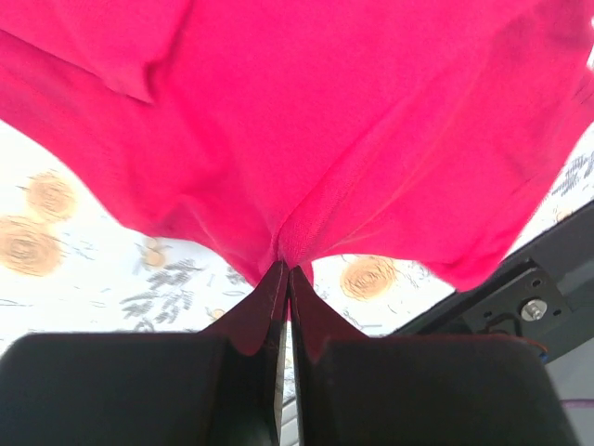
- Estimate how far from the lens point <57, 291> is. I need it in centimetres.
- That's 23.7 cm.
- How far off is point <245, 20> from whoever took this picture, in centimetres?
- That's 17.3 cm.
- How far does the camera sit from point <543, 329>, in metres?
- Point <543, 329> sits about 0.288 m away.
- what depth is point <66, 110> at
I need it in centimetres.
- Maybe 18.1 cm.
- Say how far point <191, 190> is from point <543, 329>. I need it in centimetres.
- Roughly 29.0 cm in a straight line.
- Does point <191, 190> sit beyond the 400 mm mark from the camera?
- no
